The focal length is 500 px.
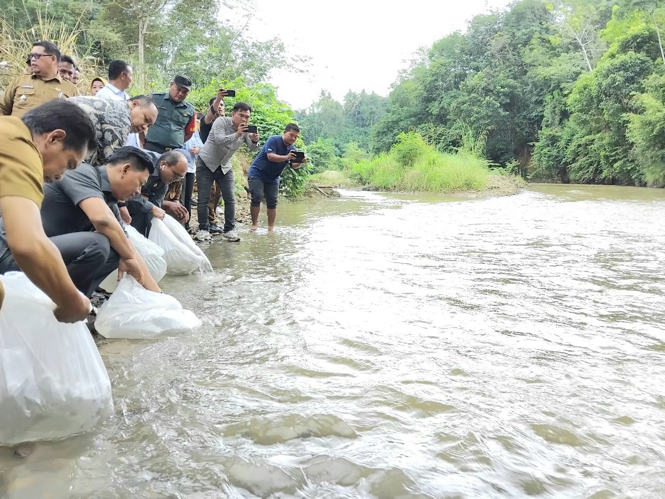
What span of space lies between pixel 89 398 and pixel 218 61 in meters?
20.9

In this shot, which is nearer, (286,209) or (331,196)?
(286,209)

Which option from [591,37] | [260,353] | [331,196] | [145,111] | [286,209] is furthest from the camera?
[591,37]

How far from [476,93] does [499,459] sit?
32859 millimetres

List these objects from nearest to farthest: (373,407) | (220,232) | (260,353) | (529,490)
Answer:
(529,490) < (373,407) < (260,353) < (220,232)

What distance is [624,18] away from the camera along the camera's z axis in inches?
944

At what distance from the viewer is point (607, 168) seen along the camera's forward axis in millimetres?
24473

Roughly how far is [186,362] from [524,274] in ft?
10.1

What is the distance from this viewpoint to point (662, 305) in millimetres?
3314

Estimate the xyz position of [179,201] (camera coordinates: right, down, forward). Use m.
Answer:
(-1.74, -0.54, 5.68)

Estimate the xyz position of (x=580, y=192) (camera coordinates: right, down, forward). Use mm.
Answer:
(8555, -1976, 17241)

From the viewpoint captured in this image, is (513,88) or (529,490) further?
(513,88)

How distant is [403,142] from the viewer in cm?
2063

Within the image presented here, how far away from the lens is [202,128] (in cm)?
650

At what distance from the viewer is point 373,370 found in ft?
7.27

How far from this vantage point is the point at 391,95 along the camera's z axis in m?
37.4

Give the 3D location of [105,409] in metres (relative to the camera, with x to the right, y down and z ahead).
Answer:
(-0.78, 0.55, 1.71)

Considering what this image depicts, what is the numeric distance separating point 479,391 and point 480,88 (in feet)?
107

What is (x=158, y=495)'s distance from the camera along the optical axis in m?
1.35

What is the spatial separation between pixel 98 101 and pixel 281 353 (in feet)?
7.03

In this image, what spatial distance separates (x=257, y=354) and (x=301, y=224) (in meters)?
5.37

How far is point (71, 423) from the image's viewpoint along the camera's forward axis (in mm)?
1618

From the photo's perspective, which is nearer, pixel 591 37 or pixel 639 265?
pixel 639 265
